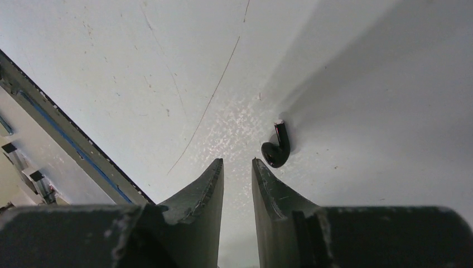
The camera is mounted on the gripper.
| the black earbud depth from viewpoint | 152 millimetres |
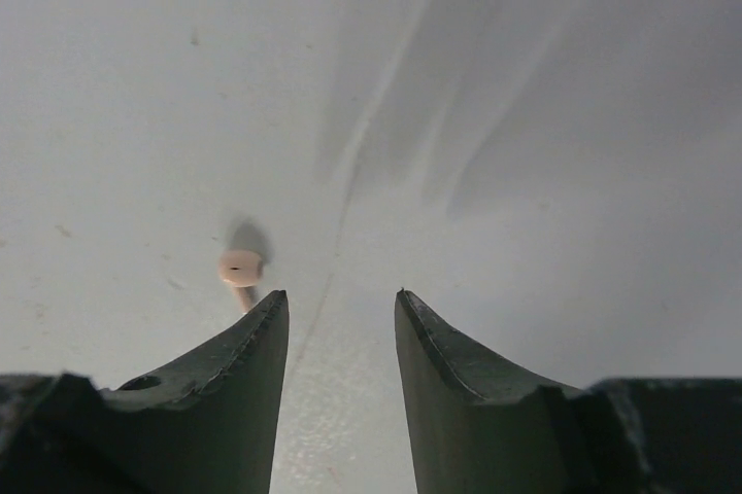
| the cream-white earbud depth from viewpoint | 187 millimetres |
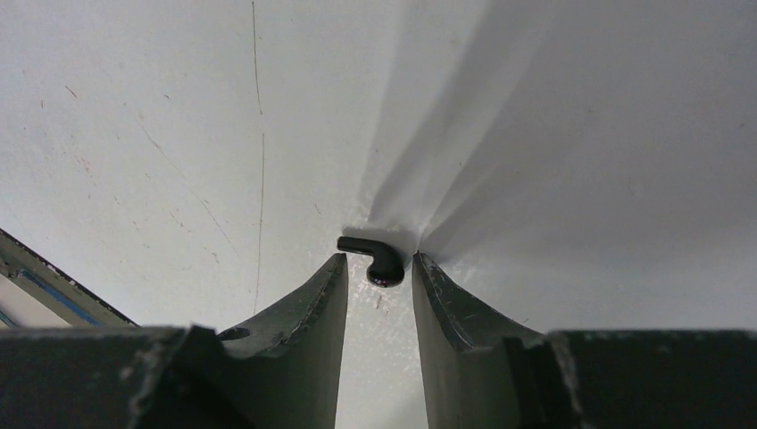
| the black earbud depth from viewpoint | 153 millimetres |
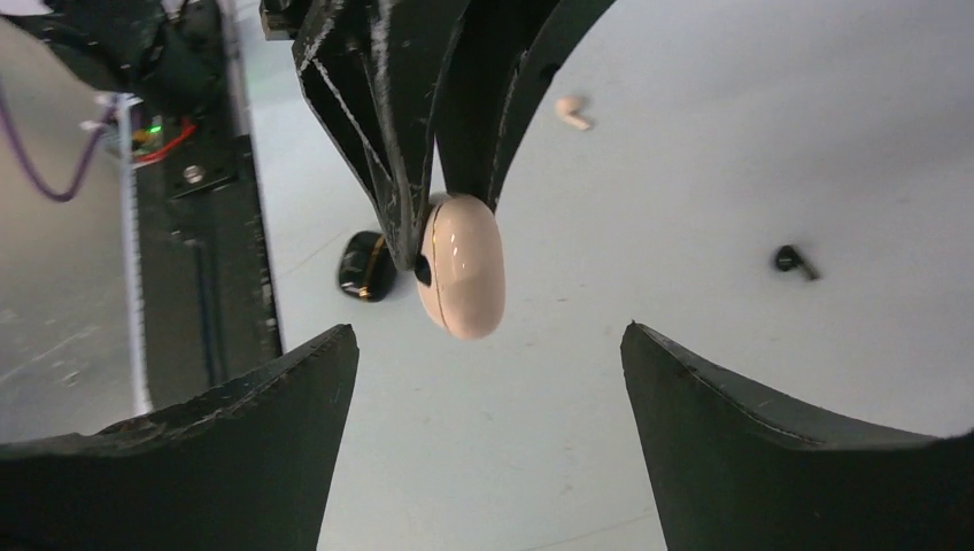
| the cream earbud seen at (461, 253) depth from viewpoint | 163 millimetres |
